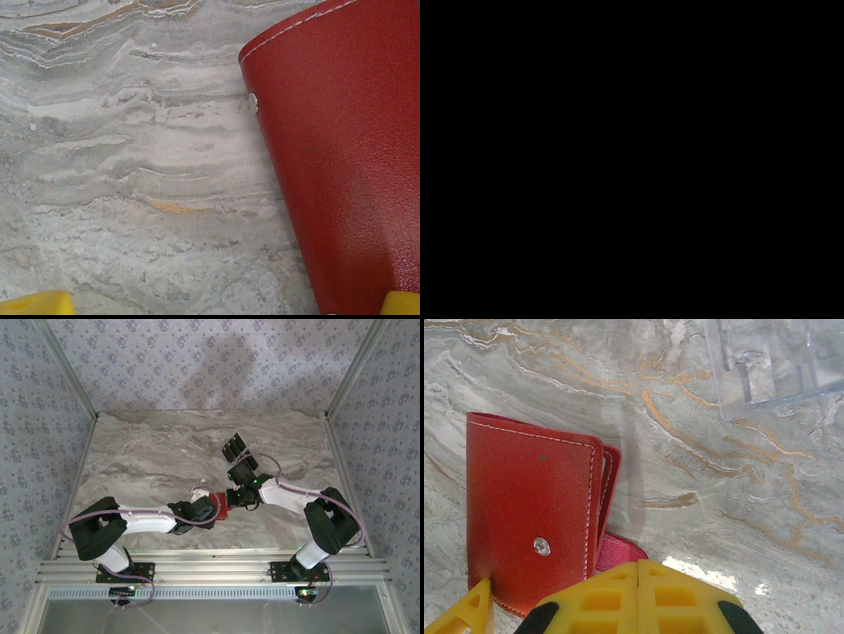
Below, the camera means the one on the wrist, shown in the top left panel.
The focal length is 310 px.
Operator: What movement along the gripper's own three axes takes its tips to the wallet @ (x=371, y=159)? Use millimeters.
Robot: Right 42 mm / up 41 mm / forward 19 mm
